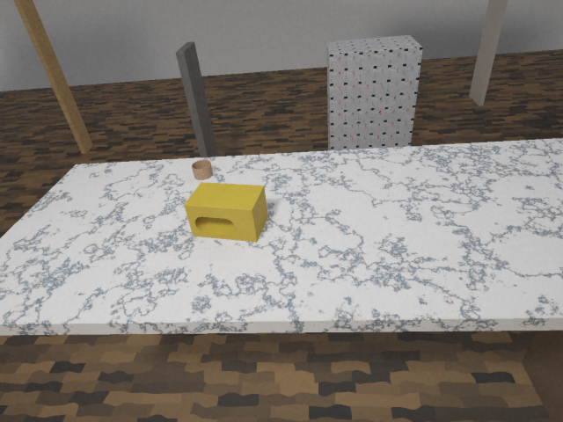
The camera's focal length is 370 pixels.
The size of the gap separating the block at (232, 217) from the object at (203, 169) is 133 millimeters.
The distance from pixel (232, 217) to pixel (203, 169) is 245 millimeters.
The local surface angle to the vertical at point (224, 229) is 89°.
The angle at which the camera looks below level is 36°.
